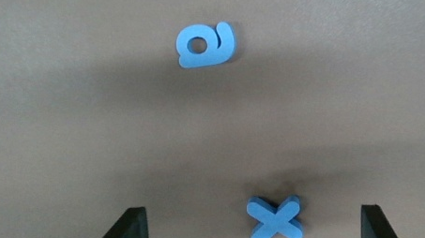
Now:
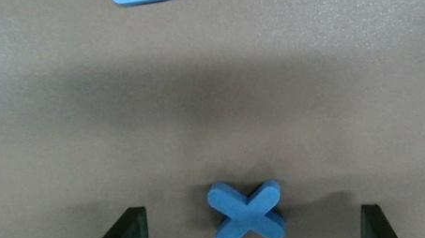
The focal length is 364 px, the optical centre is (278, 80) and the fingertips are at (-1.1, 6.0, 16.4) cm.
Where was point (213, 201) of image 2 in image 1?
[250, 211]
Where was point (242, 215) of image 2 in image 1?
[271, 221]
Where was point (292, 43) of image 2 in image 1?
[310, 95]
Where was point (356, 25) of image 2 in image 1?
[358, 83]
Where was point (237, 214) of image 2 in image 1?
[268, 220]
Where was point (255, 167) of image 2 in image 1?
[281, 185]
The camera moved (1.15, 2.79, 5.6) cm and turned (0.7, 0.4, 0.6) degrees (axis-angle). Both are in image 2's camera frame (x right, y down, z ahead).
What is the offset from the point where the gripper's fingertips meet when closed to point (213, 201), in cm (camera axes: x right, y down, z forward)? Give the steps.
Same point in image 1: (250, 211)
Lens distortion: small
Without the rotation = (250, 211) rotated by (-0.7, -0.4, -0.6) degrees = (249, 216)
Parallax in x = 249 - 213 = 36 px
Pixels from centre = 249 - 278 = -29 px
Depth = (focal length * move right - pixels from centre * move ahead) / parallax = (364 * 1.15 - (-29) * 5.6) / 36 = (418.6 - (-162.4)) / 36 = 581 / 36 = 16.1 cm
Right of the camera = (x - centre x) * depth / focal length = (213 - 278) * 16.1 / 364 = -2.9 cm
Down from the camera = (y - centre y) * depth / focal length = (201 - 80) * 16.1 / 364 = 5.4 cm
Offset = (right, down, depth) - fingertips = (-2.9, 5.4, 16.1) - (-1.1, 6.0, 16.4) = (-1.8, -0.6, -0.3) cm
Between the fingers? yes
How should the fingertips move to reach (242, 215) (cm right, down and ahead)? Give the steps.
Same point in image 1: (271, 221)
Lens distortion: small
Without the rotation = (271, 221) rotated by (-0.7, -0.4, -0.6) degrees = (270, 226)
Parallax in x = 270 - 242 = 28 px
Pixels from centre = 270 - 278 = -8 px
Depth = (focal length * move right - pixels from centre * move ahead) / parallax = (364 * 1.15 - (-8) * 5.6) / 28 = (418.6 - (-44.8)) / 28 = 463.4 / 28 = 16.6 cm
Right of the camera = (x - centre x) * depth / focal length = (242 - 278) * 16.6 / 364 = -1.6 cm
Down from the camera = (y - centre y) * depth / focal length = (215 - 80) * 16.6 / 364 = 6.2 cm
Offset = (right, down, depth) - fingertips = (-1.6, 6.2, 16.6) - (-1.1, 6.0, 16.4) = (-0.5, 0.2, 0.2) cm
Between the fingers? yes
